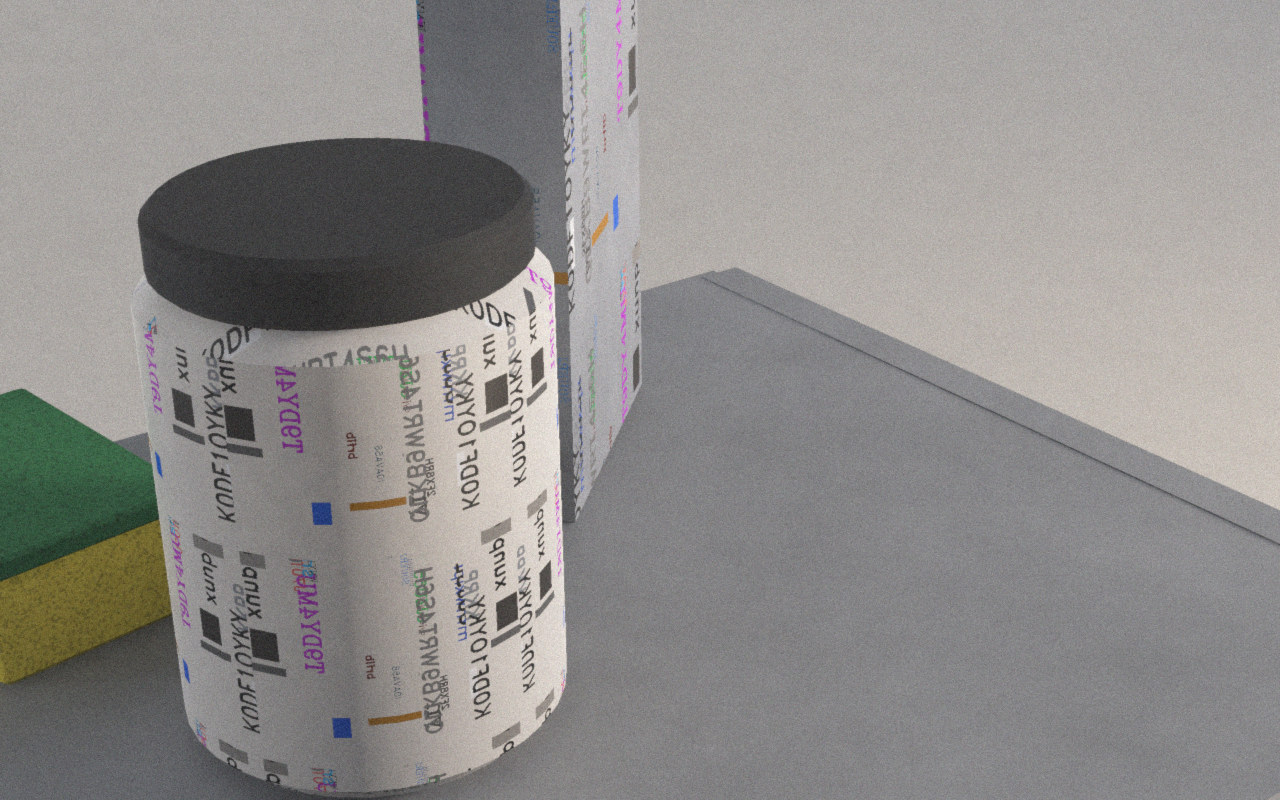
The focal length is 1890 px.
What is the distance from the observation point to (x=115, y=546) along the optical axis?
1.521 ft

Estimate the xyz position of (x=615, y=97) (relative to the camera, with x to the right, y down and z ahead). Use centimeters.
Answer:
(-0.7, -8.6, 53.6)

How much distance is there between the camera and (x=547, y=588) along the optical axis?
41.9 cm

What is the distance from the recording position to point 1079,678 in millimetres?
454

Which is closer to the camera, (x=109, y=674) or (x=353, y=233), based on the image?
(x=353, y=233)

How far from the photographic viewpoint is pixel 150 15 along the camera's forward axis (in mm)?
2354

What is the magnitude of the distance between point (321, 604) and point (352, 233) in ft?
0.250

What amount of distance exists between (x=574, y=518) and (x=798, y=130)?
4.600ft

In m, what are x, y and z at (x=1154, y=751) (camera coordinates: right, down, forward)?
(0.116, 0.079, 0.427)

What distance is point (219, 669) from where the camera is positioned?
0.405m

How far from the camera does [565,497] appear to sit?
52.3 centimetres

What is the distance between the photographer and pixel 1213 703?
0.444 metres

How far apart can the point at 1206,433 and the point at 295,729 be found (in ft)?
3.168

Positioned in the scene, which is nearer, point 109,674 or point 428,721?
point 428,721

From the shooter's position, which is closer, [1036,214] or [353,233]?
[353,233]

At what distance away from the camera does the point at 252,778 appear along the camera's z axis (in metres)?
0.421

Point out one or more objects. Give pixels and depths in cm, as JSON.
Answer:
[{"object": "jar", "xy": [355, 459], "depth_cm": 37.3}]

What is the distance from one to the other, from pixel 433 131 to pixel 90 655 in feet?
0.515
